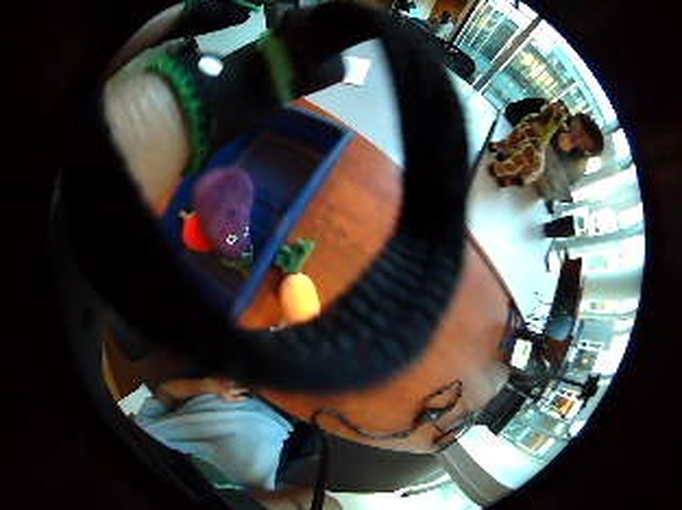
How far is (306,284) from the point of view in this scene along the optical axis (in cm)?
26.4

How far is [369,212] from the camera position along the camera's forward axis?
32.1 cm

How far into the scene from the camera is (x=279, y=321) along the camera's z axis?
0.30 m

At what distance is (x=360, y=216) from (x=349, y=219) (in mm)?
22

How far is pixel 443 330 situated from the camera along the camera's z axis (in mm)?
326

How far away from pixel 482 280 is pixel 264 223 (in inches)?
20.95

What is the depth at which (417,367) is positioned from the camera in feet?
1.05

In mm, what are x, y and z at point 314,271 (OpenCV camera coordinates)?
(-50, 32, 312)

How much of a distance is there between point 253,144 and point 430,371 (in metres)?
0.69

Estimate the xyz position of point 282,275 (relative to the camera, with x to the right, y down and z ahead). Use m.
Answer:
(-0.112, 0.040, 0.304)

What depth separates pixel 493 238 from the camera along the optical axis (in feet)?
1.07

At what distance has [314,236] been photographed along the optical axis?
314 mm

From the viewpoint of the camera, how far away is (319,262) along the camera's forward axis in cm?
31.3

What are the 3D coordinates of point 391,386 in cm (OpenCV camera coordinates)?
(11.6, 31.6, 31.6)

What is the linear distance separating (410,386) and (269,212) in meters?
0.52

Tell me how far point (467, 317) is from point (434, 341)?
10.8cm

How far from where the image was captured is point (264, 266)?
0.21 metres

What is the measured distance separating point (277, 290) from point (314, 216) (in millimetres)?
161
